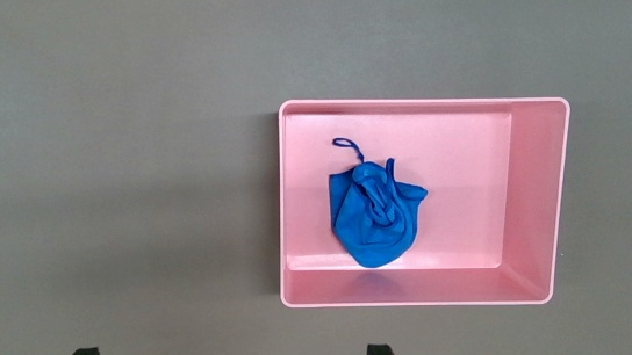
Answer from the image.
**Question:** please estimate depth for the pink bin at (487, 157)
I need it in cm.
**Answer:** 59.1

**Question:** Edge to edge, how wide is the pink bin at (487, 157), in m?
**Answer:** 0.330

